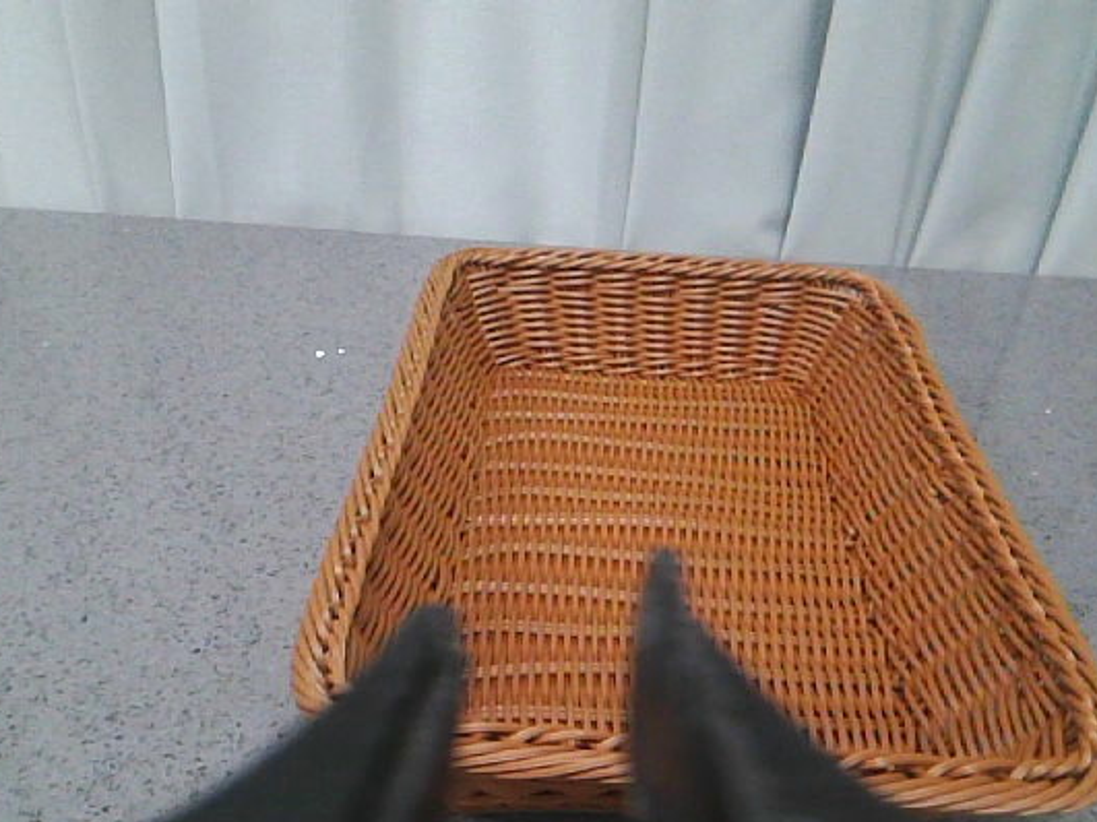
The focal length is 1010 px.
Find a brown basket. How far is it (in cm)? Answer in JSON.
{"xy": [598, 407], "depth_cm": 52.3}
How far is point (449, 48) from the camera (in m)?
0.656
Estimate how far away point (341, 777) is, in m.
0.078
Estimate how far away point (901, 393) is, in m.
0.459
